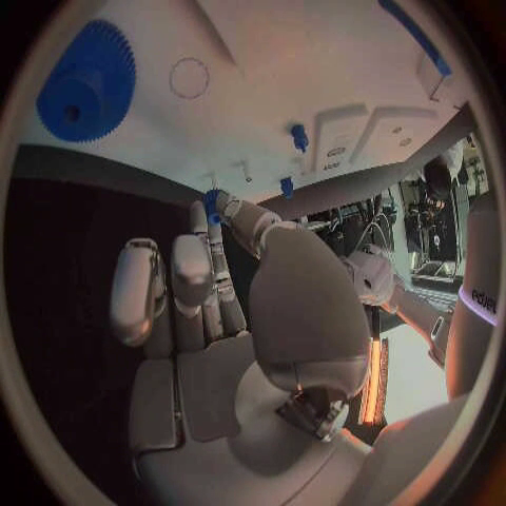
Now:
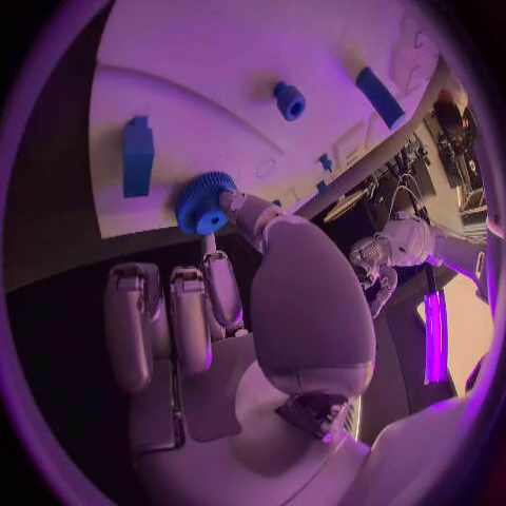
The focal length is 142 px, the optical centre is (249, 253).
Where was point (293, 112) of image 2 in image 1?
moved
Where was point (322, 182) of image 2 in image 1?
[288, 179]
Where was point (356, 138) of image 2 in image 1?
[349, 127]
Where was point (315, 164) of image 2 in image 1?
[284, 137]
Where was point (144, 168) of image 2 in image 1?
moved
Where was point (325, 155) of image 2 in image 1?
[301, 126]
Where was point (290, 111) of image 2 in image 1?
moved
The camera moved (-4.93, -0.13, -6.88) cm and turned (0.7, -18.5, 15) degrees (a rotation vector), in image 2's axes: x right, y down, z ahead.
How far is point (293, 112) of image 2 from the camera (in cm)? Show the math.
Same point in image 1: it moved, so can't triangulate
Depth by eye: about 5.7 cm
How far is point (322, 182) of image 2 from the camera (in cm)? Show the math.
Same point in image 1: (288, 179)
Lens distortion: too large to triangulate
Depth by eye: about 25.3 cm
